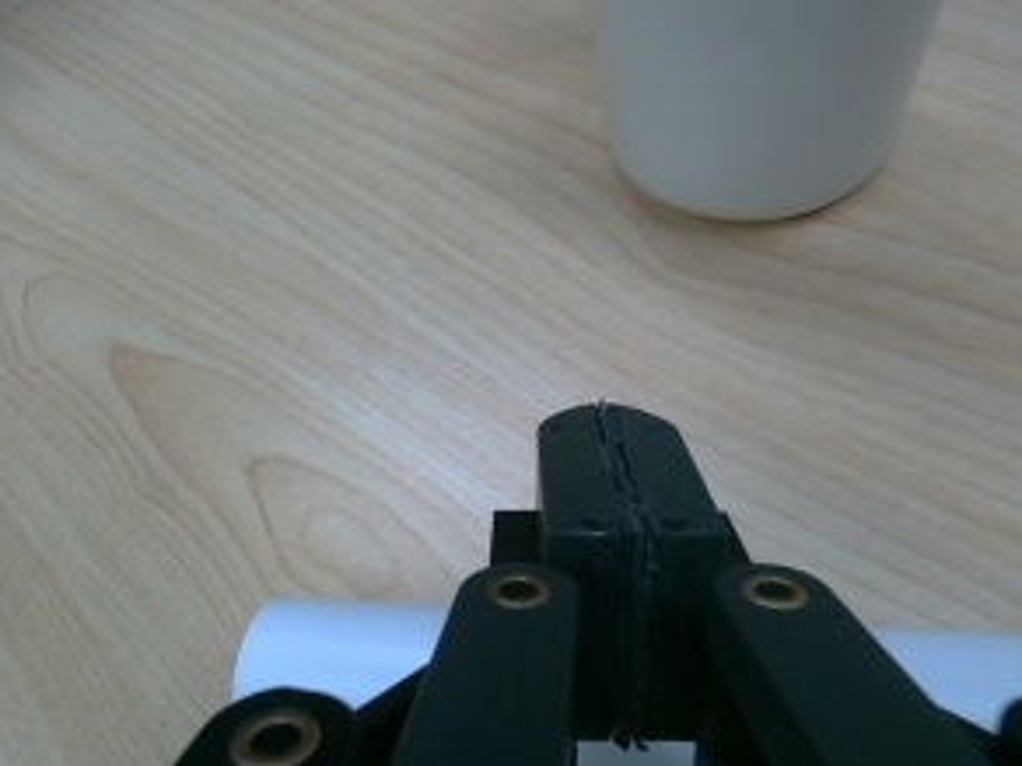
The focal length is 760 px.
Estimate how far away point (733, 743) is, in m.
0.070
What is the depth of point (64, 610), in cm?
15.3
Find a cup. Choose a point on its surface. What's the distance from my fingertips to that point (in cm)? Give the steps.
Where the fingertips would meet: pixel (597, 463), depth: about 11.2 cm
Cup: pixel (757, 85), depth: about 14.4 cm
Ahead = object depth - fingertip depth = 14.4 - 11.2 = 3.2 cm
Right of the fingertips: about 3.3 cm
Down from the fingertips: about -7.0 cm
Distance = sqrt(ahead^2 + right^2 + down^2) = sqrt(3.2^2 + 3.3^2 + (-7.0)^2) = 8.4 cm
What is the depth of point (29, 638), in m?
0.151
